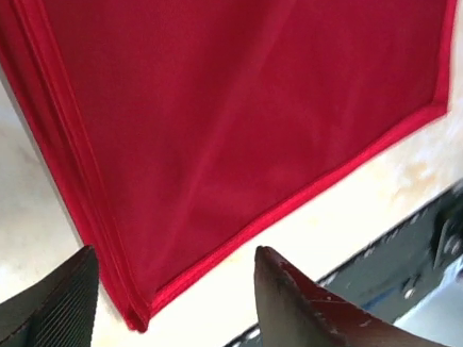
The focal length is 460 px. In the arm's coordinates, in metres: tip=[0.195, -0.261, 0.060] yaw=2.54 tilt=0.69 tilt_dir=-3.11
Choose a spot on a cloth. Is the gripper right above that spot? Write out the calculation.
Cloth: at (224, 66)
Going straight down, the gripper lands at: (115, 205)
Gap right in the picture ≈ 0.051 m
Gap up in the picture ≈ 0.047 m
Picture right, in the arm's axes = (cos(yaw), sin(yaw)) = (cos(2.54), sin(2.54)) = (-0.824, 0.566)
Picture up, in the arm's axes = (-sin(yaw), cos(yaw)) = (-0.566, -0.824)
Move = gap right · picture right + gap up · picture up = 0.051 · (-0.824, 0.566) + 0.047 · (-0.566, -0.824) = (-0.069, -0.010) m
Target = tip + move = (0.195, -0.261) + (-0.069, -0.010) = (0.126, -0.271) m
Length of the move = √((-0.069)² + (-0.010)²) = 0.070 m
Lined up (within 0.02 m)? 0.070 ≥ 0.02, so no
